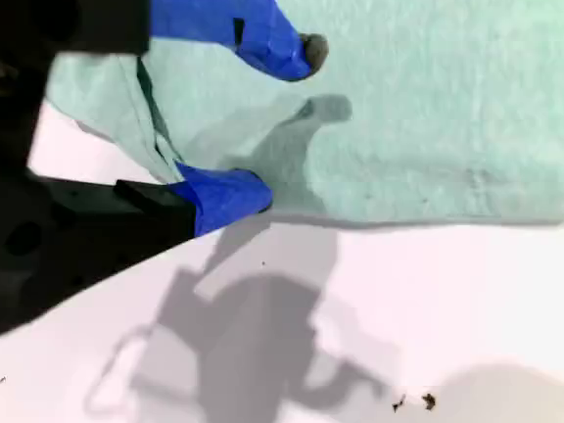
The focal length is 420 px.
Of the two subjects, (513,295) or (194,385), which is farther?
(194,385)

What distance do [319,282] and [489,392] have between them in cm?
5.2

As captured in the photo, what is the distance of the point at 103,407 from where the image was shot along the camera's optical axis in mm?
156

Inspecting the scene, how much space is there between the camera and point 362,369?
0.115 meters

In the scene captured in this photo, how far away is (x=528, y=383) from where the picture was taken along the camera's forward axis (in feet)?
0.318

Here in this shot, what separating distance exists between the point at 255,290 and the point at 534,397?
0.265ft

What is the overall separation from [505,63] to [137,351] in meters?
0.152

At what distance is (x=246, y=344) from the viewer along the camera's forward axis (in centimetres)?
13.5

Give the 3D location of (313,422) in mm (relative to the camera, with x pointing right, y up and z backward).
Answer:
(9, -64, -118)

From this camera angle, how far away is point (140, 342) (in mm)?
155

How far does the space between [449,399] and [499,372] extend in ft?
0.046

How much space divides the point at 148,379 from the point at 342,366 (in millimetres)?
71

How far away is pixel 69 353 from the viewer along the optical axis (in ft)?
0.567

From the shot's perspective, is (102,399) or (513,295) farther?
(102,399)

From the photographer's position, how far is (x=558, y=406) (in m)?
0.094

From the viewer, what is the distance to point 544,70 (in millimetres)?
107

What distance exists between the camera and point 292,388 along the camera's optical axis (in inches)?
4.87

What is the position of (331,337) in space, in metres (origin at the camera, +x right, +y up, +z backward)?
(0.014, -0.040, -0.122)

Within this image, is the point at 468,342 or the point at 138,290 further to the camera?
the point at 138,290

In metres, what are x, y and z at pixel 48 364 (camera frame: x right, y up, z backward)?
(-0.092, -0.067, -0.177)

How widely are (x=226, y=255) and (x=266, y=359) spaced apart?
41mm
